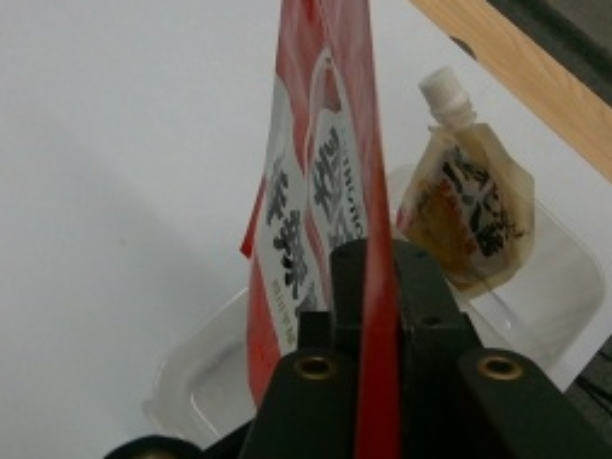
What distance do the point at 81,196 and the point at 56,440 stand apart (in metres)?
0.159

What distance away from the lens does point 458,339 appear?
0.076 metres

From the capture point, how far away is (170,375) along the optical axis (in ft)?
1.070

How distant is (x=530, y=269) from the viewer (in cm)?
33.8

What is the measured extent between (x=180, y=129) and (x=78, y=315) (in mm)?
152

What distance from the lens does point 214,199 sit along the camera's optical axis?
1.249ft

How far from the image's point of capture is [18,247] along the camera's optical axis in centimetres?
35.2

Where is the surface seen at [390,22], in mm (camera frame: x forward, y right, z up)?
(470, 76, 184)

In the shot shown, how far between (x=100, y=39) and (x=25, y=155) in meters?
0.115

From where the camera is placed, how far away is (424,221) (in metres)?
0.315

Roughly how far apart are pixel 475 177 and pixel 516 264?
5.2cm

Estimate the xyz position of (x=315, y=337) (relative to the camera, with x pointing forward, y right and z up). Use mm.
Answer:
(86, 2, -18)

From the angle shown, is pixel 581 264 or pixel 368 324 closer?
pixel 368 324

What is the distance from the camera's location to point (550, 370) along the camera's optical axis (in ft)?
1.150

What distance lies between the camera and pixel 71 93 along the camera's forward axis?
405 mm

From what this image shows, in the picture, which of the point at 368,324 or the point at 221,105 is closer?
the point at 368,324

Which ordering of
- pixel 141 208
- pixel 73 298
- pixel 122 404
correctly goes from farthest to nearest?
pixel 141 208 > pixel 73 298 > pixel 122 404
